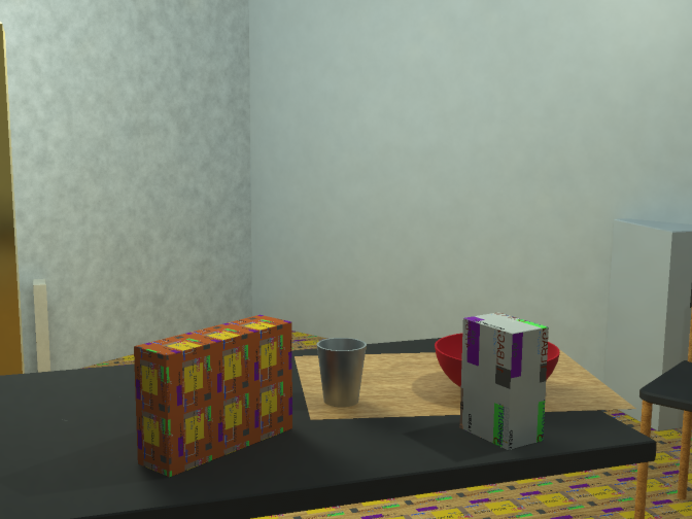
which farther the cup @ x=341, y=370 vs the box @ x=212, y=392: the cup
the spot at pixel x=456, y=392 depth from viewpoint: 4.7 feet
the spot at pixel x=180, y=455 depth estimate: 3.6 feet
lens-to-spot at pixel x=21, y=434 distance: 4.0 feet
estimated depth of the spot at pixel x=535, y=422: 4.0 feet
